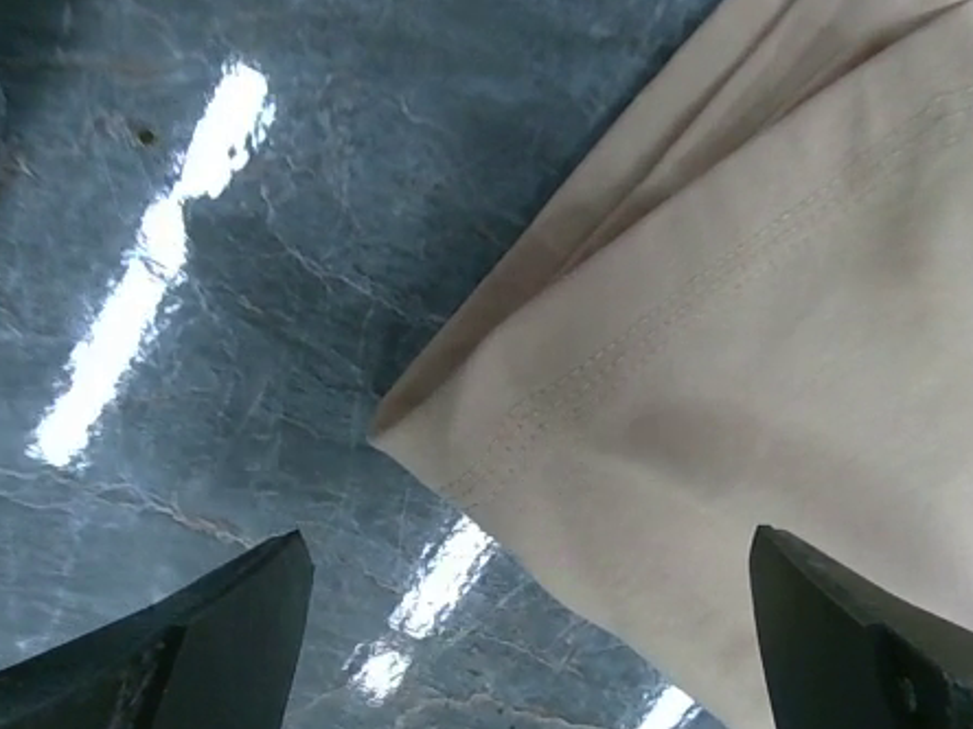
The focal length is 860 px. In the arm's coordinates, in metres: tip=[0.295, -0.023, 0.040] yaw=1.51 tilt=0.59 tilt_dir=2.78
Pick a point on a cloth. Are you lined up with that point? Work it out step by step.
Cloth: pixel (871, 292)
Going straight down, the gripper lands at: (502, 499)
Offset right in the image: about 0.077 m
Offset up in the image: about 0.039 m
Image right, in the arm's axes = (cos(yaw), sin(yaw)) = (cos(1.51), sin(1.51)) = (0.061, 0.998)
Image up, in the arm's axes = (-sin(yaw), cos(yaw)) = (-0.998, 0.061)
Move = offset right * image right + offset up * image up = 0.077 * (0.061, 0.998) + 0.039 * (-0.998, 0.061) = (-0.034, 0.079) m
New position = tip + move = (0.295, -0.023) + (-0.034, 0.079) = (0.261, 0.056) m
Length of the move = sqrt((-0.034)^2 + 0.079^2) = 0.086 m
Lined up (within 0.02 m)? 0.086 >= 0.02, so no
